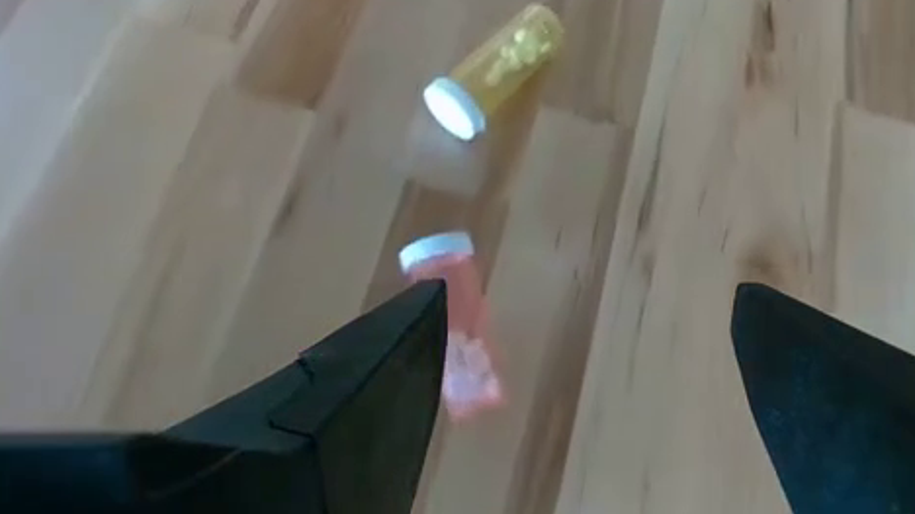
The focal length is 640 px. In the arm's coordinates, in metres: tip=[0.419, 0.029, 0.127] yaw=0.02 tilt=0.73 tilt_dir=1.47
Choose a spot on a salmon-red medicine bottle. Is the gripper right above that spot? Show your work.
Salmon-red medicine bottle: at (435, 257)
Spot straight below the gripper: (536, 389)
Gap right in the picture ≈ -0.039 m
Gap up in the picture ≈ 0.048 m
Picture right, in the arm's axes = (cos(yaw), sin(yaw)) = (cos(0.02), sin(0.02)) = (1.000, 0.020)
Picture up, in the arm's axes = (-sin(yaw), cos(yaw)) = (-0.020, 1.000)
Move = gap right * picture right + gap up * picture up = -0.039 * (1.000, 0.020) + 0.048 * (-0.020, 1.000) = (-0.040, 0.047) m
Goal = tip + move = (0.419, 0.029) + (-0.040, 0.047) = (0.379, 0.076) m
Distance to move = sqrt((-0.040)^2 + 0.047^2) = 0.062 m
Lined up (within 0.02 m)? 0.062 >= 0.02, so no
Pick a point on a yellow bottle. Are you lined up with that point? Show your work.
Yellow bottle: at (466, 96)
Spot straight below the gripper: (536, 389)
Gap right in the picture ≈ -0.030 m
Gap up in the picture ≈ 0.108 m
Picture right, in the arm's axes = (cos(yaw), sin(yaw)) = (cos(0.02), sin(0.02)) = (1.000, 0.020)
Picture up, in the arm's axes = (-sin(yaw), cos(yaw)) = (-0.020, 1.000)
Move = gap right * picture right + gap up * picture up = -0.030 * (1.000, 0.020) + 0.108 * (-0.020, 1.000) = (-0.032, 0.107) m
Goal = tip + move = (0.419, 0.029) + (-0.032, 0.107) = (0.387, 0.136) m
Distance to move = sqrt((-0.032)^2 + 0.107^2) = 0.112 m
Lined up (within 0.02 m)? 0.112 >= 0.02, so no
